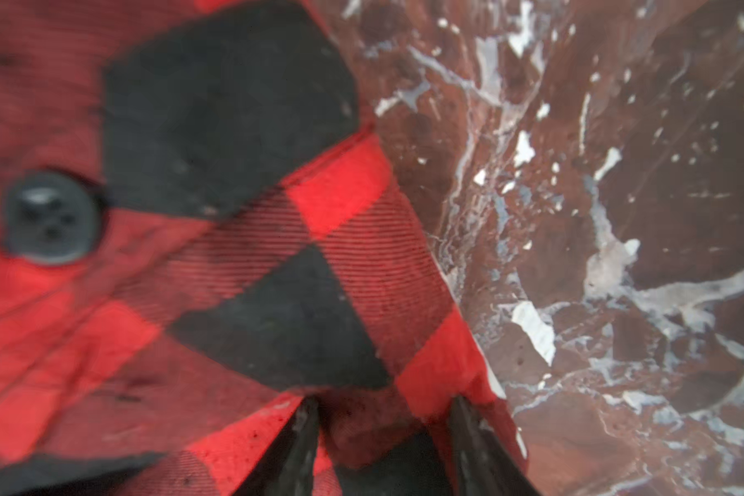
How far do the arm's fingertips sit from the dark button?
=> 9.3 cm.
